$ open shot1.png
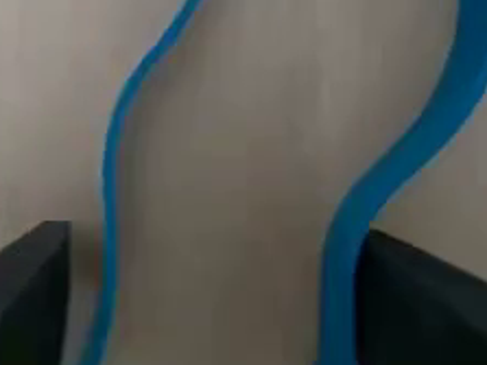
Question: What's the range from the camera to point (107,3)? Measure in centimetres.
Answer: 10.3

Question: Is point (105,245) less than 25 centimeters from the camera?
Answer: yes

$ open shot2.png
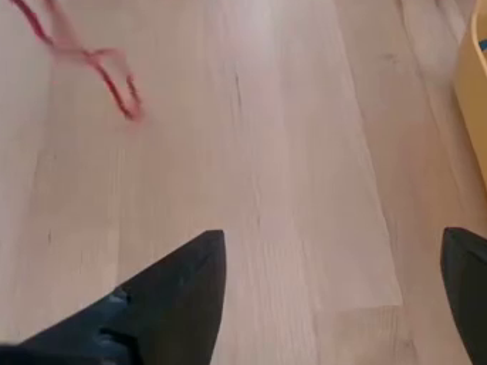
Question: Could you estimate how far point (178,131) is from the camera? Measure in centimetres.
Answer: 27.2

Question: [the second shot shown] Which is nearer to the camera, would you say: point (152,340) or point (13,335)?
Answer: point (152,340)

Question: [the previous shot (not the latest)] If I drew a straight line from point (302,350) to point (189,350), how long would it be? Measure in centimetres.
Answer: 1.7

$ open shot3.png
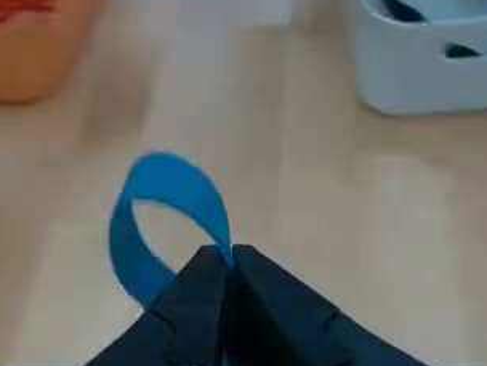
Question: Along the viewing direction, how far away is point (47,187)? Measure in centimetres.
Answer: 32.9

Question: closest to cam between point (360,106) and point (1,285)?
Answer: point (1,285)

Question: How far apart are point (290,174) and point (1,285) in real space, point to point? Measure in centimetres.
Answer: 18.6

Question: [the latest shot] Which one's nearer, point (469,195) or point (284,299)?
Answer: point (284,299)

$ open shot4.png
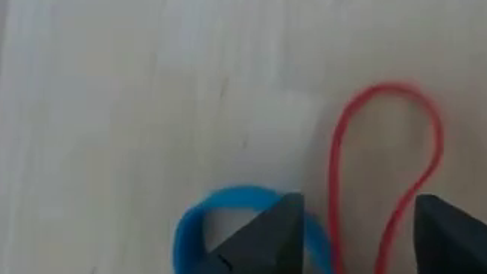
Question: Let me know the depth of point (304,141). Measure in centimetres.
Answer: 12.3

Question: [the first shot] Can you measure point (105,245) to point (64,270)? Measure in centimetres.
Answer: 1.2

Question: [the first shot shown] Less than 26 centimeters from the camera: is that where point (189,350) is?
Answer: yes

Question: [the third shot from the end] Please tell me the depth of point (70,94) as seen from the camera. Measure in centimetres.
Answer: 28.4

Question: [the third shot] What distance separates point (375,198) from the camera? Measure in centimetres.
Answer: 30.7

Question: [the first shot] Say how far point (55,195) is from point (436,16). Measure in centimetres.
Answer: 6.2

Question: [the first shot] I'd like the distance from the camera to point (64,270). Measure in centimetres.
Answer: 9.4

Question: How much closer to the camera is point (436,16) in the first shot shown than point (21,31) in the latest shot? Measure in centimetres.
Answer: 3.4

